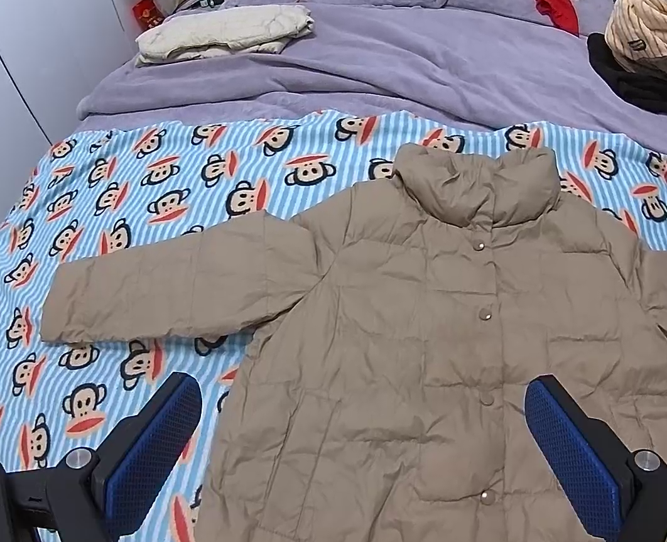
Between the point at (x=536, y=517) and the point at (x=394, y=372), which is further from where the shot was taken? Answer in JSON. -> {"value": "point at (x=394, y=372)"}
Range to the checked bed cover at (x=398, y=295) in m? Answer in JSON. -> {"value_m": null}
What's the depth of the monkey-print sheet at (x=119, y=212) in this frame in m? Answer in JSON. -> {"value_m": 0.600}
